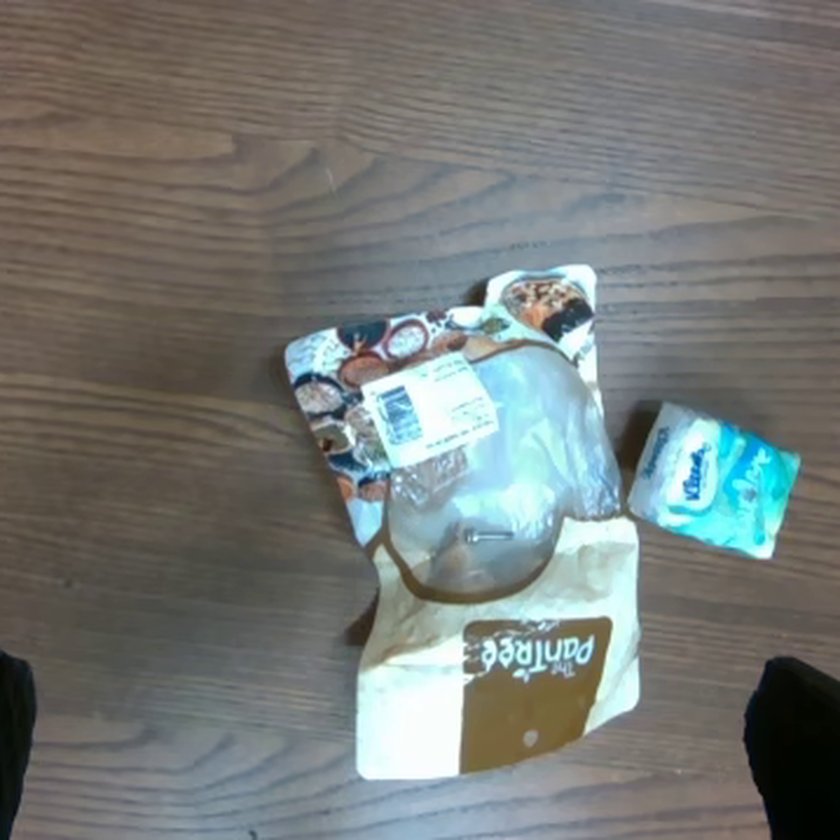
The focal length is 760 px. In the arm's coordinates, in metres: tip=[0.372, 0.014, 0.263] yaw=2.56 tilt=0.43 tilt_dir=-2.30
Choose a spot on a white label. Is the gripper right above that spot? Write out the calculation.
White label: pixel (431, 405)
Going straight down, the gripper lands at: (347, 480)
Gap right in the image: about 0.034 m
Gap up in the image: about 0.032 m
Image right, in the arm's axes = (cos(yaw), sin(yaw)) = (cos(2.56), sin(2.56)) = (-0.836, 0.549)
Image up, in the arm's axes = (-sin(yaw), cos(yaw)) = (-0.549, -0.836)
Move = gap right * image right + gap up * image up = 0.034 * (-0.836, 0.549) + 0.032 * (-0.549, -0.836) = (-0.046, -0.008) m
Target = tip + move = (0.372, 0.014) + (-0.046, -0.008) = (0.326, 0.006) m
Length of the move = sqrt((-0.046)^2 + (-0.008)^2) = 0.047 m
Lined up (within 0.02 m)? 0.047 >= 0.02, so no
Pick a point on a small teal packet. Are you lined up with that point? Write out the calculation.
Small teal packet: pixel (712, 490)
Going straight down, the gripper lands at: (347, 480)
Gap right in the image: about 0.159 m
Gap up in the image: about -0.003 m
Image right, in the arm's axes = (cos(yaw), sin(yaw)) = (cos(2.56), sin(2.56)) = (-0.836, 0.549)
Image up, in the arm's axes = (-sin(yaw), cos(yaw)) = (-0.549, -0.836)
Move = gap right * image right + gap up * image up = 0.159 * (-0.836, 0.549) + (-0.003) * (-0.549, -0.836) = (-0.131, 0.090) m
Target = tip + move = (0.372, 0.014) + (-0.131, 0.090) = (0.241, 0.104) m
Length of the move = sqrt((-0.131)^2 + 0.090^2) = 0.159 m
Lined up (within 0.02 m)? 0.159 >= 0.02, so no
